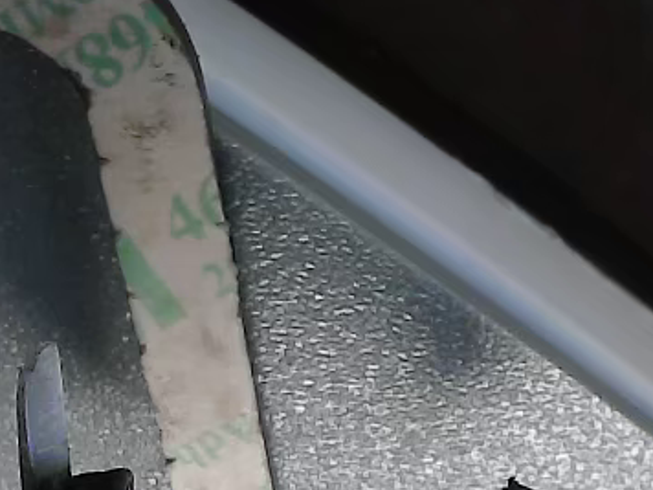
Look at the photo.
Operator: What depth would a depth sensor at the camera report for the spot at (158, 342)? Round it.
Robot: 5 in.
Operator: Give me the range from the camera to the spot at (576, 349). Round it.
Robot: 5 in.
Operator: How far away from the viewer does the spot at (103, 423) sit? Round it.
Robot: 6 in.
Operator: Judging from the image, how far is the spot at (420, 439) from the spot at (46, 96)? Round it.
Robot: 2 in.
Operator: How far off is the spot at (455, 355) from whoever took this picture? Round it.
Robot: 5 in.
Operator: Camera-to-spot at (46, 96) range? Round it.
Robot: 5 in.
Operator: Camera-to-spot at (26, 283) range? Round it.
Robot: 5 in.
